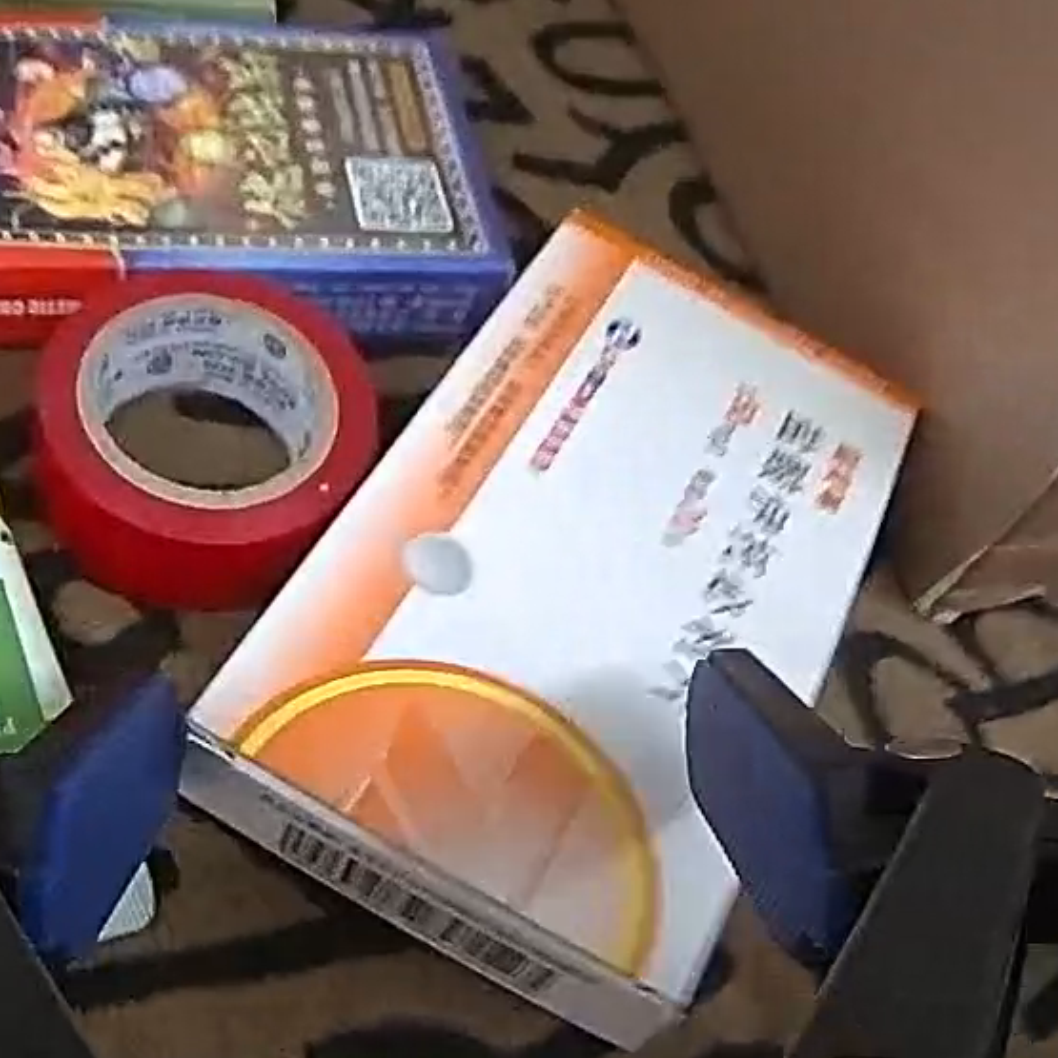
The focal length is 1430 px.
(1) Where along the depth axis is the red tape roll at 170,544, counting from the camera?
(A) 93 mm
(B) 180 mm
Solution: B
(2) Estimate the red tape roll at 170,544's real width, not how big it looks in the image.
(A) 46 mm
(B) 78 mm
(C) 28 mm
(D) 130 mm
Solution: A
